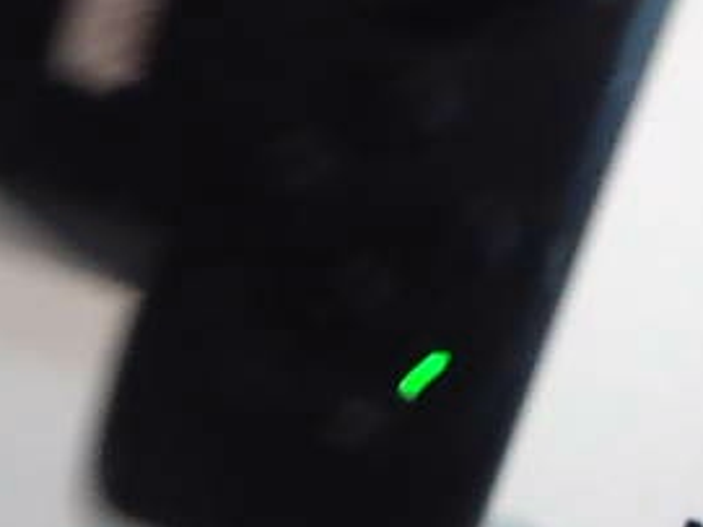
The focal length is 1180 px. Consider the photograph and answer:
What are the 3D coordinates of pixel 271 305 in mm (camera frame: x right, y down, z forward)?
(-7, 4, 109)

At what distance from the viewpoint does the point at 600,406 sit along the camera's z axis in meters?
0.150

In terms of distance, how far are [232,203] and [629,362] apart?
6.2cm

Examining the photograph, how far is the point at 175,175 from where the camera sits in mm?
111

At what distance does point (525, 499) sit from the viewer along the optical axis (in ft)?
0.515

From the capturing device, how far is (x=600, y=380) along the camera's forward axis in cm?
14.9

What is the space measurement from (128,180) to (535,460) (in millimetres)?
70

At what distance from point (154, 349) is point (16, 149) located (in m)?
0.024

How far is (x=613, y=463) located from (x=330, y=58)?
0.242ft

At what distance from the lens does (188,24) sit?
0.108 m

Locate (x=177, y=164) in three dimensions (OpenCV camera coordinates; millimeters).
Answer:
(-16, -9, 111)

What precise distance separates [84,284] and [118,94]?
0.054m

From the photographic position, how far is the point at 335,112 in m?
0.105

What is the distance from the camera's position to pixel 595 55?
98 mm

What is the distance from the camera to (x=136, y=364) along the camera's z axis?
0.114 meters

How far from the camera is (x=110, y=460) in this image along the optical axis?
11.8 centimetres

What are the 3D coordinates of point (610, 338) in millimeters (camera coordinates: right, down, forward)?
(32, 9, 147)
